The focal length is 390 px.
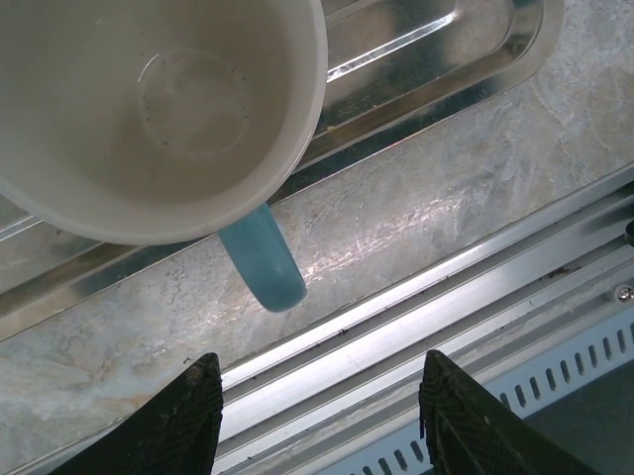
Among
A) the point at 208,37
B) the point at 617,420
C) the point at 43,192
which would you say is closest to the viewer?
the point at 43,192

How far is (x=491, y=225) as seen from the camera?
0.220 metres

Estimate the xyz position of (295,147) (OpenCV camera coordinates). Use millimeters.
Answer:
(-5, -21, 90)

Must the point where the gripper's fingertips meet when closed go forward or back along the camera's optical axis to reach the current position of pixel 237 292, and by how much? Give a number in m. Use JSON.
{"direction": "forward", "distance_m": 0.109}

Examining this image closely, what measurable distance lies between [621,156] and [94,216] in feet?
0.886

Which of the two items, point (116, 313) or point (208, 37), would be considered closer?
point (208, 37)

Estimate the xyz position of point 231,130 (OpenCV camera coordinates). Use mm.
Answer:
(-40, -52, 183)

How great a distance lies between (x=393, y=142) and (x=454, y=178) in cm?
4.5

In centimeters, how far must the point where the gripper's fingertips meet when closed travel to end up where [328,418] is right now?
15.4

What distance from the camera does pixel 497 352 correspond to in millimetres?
240

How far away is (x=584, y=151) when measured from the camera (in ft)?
0.720

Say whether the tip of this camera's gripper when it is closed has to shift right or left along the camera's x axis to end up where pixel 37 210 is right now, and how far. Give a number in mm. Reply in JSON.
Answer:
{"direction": "left", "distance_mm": 61}

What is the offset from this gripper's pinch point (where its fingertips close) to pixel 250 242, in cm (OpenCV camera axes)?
(-1.9, -3.2, 0.6)

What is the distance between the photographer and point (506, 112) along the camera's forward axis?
0.207 metres

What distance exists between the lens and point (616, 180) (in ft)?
0.744

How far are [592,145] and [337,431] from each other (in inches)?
8.81

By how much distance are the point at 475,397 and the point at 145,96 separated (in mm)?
175

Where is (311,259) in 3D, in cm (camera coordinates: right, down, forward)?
(-0.2, 1.1, 20.7)

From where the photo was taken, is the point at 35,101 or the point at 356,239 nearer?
the point at 35,101

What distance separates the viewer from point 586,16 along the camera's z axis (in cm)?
20.2

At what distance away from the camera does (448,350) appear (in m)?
0.234

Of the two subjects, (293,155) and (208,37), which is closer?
(293,155)

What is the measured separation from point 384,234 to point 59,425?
20.1cm

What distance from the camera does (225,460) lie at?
0.739ft

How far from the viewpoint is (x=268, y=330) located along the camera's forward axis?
0.695 feet

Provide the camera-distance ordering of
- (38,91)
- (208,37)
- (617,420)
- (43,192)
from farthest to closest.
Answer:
(617,420)
(208,37)
(38,91)
(43,192)

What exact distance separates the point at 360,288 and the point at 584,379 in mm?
173
